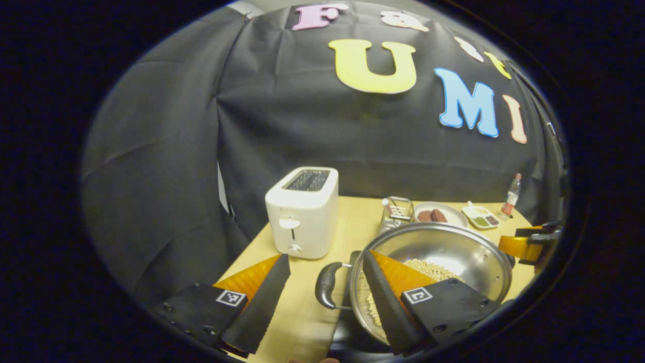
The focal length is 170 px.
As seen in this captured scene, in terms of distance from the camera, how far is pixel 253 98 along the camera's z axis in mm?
469

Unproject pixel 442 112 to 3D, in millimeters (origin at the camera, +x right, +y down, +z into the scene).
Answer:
(380, -249, 366)

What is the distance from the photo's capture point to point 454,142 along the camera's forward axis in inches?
15.80

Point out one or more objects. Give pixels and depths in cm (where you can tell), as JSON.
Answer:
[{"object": "black induction cooktop", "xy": [352, 336]}, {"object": "bare wooden table", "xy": [300, 315]}, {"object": "white toaster", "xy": [302, 213], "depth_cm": 22.7}, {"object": "wire rack", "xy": [398, 213]}, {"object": "pot", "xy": [444, 254]}]

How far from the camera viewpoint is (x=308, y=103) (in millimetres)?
453

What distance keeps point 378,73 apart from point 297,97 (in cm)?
26.7

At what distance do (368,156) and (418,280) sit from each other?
0.459 metres

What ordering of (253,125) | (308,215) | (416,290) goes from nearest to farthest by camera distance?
1. (416,290)
2. (308,215)
3. (253,125)

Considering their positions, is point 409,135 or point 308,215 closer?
point 308,215

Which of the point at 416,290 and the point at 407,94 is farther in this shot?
the point at 407,94

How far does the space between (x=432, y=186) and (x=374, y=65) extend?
0.497m

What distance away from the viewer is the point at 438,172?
0.462m

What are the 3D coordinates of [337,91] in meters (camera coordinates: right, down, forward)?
(0.044, -0.303, 0.415)

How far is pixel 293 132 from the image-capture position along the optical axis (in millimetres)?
509

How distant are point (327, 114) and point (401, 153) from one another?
266mm

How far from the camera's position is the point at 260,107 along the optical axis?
485mm

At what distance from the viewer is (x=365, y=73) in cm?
36.9

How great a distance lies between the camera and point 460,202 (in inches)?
19.28
